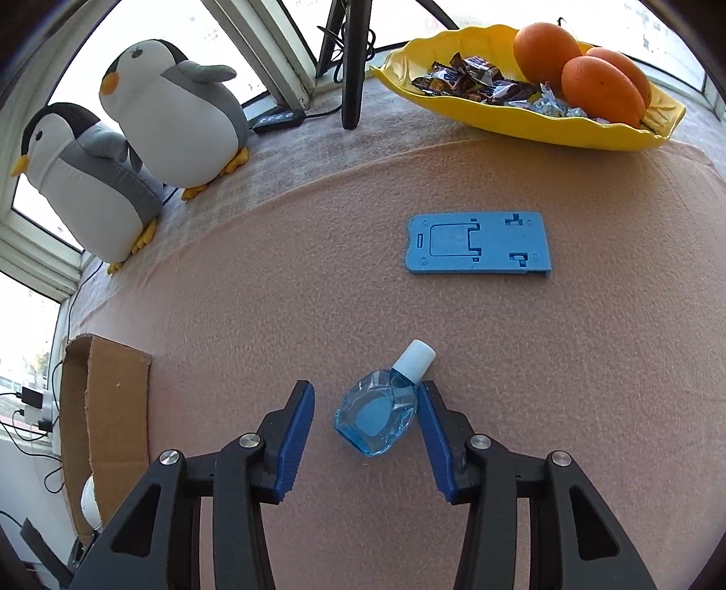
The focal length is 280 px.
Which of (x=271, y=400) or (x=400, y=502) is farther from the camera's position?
(x=271, y=400)

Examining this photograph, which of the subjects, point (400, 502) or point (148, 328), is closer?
point (400, 502)

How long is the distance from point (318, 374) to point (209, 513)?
0.14 metres

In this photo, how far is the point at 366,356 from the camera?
141 mm

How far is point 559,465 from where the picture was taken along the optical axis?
60mm

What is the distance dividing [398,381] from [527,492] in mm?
70

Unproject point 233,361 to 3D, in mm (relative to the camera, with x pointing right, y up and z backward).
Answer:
(-86, -30, -168)

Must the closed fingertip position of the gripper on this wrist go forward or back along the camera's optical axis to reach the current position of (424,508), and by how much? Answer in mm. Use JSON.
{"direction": "back", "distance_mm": 22}

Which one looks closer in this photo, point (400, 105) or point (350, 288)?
point (350, 288)

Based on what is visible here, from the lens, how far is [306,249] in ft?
0.58

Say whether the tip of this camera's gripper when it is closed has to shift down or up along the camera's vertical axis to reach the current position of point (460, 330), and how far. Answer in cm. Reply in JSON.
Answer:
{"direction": "up", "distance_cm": 3.0}

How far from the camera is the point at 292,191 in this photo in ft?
0.66

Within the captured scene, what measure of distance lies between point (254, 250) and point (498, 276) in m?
0.17

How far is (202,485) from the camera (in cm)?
6.2

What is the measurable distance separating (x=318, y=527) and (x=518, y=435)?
0.11 m

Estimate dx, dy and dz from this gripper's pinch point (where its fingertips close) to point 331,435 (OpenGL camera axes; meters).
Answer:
(-0.018, -0.024, -0.004)

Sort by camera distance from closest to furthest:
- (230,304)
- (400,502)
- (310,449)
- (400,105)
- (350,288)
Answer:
(400,502)
(310,449)
(350,288)
(230,304)
(400,105)

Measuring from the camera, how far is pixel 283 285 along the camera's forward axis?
0.17m

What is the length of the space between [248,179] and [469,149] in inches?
7.98

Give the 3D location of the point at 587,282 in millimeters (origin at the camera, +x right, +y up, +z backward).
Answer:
(118, 17, -113)

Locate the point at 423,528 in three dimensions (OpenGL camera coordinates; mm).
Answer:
(28, -101, -104)

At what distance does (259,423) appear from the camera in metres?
0.15

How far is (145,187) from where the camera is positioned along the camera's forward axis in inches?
9.83

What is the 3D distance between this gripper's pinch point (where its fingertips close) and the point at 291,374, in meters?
0.05

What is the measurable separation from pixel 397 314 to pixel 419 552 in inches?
4.92

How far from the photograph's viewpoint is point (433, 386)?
11.0 centimetres

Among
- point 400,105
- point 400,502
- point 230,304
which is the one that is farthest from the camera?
point 400,105
